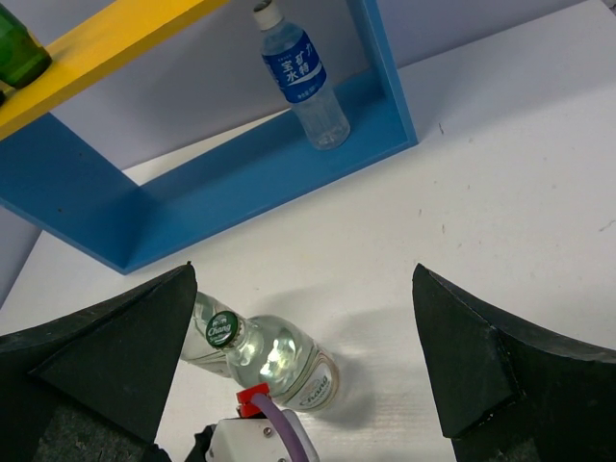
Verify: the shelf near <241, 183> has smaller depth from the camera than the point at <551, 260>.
no

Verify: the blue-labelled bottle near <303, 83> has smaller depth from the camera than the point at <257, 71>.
yes

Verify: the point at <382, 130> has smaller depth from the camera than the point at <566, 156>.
no

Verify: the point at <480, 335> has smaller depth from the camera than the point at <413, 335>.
yes

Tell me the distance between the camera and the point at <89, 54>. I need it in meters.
0.408

